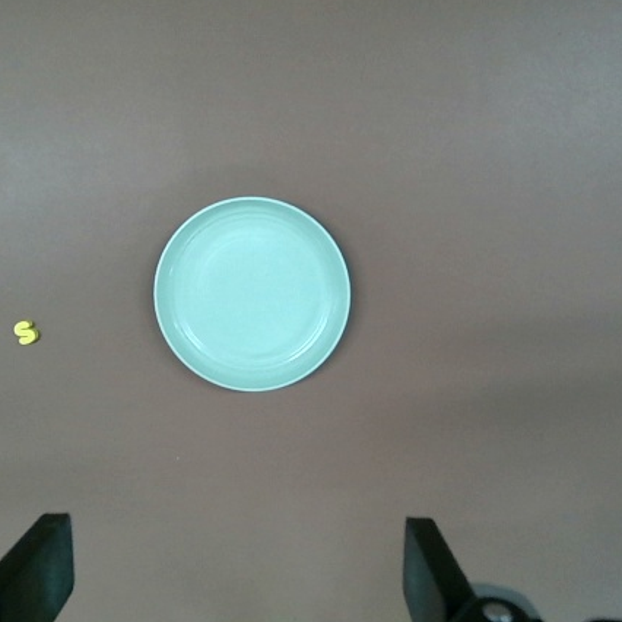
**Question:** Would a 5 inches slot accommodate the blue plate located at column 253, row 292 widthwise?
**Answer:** No

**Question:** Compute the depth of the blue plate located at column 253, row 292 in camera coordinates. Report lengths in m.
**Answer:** It's 0.593 meters away.

